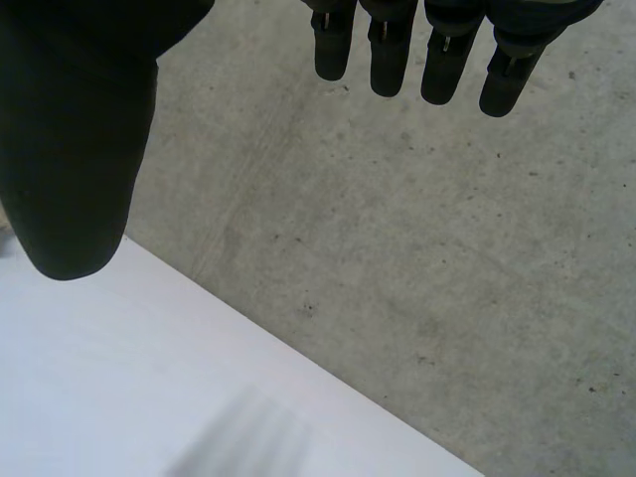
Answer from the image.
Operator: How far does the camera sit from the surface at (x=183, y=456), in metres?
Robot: about 0.347 m
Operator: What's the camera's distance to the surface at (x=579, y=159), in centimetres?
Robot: about 57.8 cm
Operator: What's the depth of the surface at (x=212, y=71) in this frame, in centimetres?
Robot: about 69.1 cm
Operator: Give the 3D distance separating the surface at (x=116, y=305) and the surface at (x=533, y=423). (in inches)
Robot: about 25.3 in
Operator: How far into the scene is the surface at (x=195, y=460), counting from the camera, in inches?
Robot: about 13.8 in
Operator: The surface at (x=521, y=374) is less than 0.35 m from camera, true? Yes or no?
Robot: no
